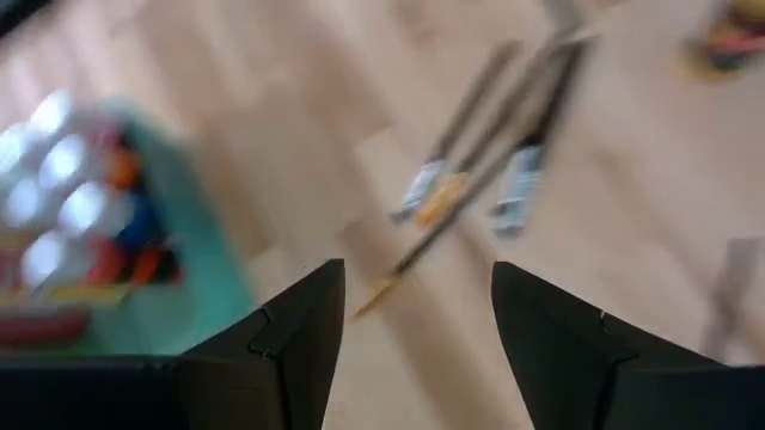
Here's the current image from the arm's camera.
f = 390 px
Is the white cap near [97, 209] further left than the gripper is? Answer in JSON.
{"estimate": true}
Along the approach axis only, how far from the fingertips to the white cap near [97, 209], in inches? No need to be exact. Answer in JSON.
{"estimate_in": 4}
